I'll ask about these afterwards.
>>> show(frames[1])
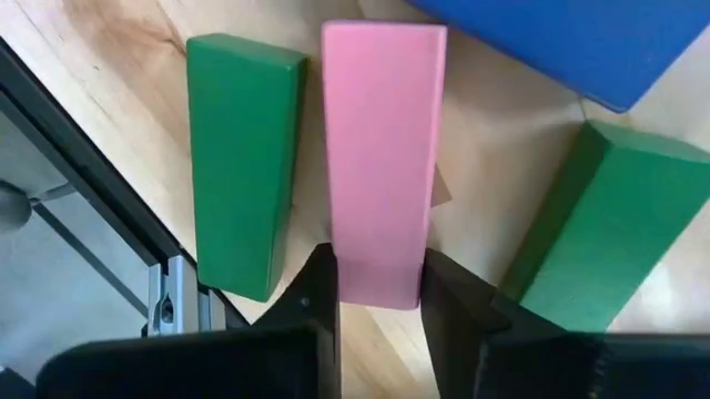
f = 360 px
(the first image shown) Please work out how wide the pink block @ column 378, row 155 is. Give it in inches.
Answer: 1.0 inches.
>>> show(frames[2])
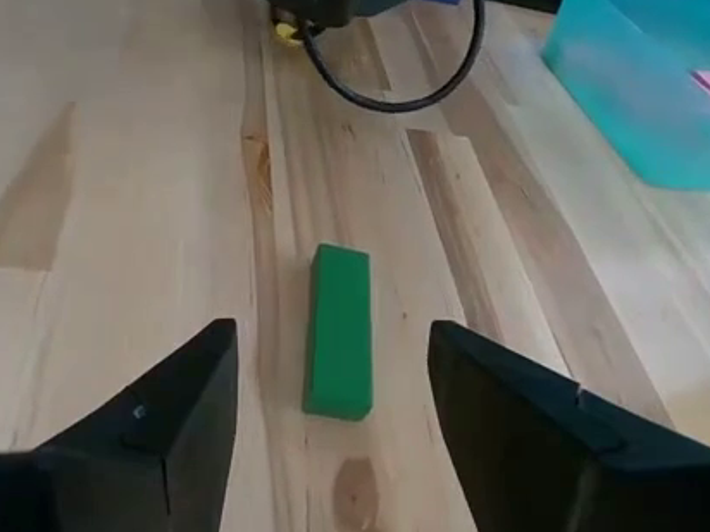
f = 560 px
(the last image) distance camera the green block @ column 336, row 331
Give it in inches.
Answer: 8.7 inches.
